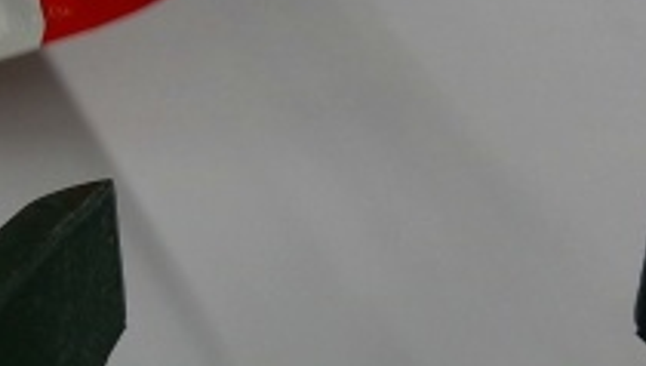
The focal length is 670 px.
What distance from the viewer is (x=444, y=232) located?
25.6 cm

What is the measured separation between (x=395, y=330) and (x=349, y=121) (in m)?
0.087

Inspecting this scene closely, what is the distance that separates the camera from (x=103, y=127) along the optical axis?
242mm

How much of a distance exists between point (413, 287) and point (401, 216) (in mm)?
28

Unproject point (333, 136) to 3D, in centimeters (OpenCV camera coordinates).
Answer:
(0.4, -1.8, 26.6)

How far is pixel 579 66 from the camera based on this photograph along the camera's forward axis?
325mm

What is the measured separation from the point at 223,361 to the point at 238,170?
0.232 ft

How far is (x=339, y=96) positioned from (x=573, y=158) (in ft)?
0.352

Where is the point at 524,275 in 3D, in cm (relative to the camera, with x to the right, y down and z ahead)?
(7.7, 3.5, 25.5)

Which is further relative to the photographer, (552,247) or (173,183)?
(552,247)

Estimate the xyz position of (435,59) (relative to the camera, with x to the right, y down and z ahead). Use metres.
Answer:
(0.051, -0.056, 0.302)

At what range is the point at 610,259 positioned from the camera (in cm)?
26.9

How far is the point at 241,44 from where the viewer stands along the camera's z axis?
0.278 metres

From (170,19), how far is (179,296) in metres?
0.120

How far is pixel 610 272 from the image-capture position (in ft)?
0.874

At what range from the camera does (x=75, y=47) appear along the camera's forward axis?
10.08 inches

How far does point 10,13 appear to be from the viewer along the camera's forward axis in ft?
0.617

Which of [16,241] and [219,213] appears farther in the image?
[219,213]

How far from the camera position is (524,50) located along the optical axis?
32.0 cm

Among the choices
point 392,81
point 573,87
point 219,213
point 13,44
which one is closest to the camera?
point 13,44

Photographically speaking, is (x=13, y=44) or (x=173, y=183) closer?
(x=13, y=44)

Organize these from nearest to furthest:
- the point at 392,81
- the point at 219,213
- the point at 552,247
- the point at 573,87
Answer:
the point at 219,213, the point at 552,247, the point at 392,81, the point at 573,87

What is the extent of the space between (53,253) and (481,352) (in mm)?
187
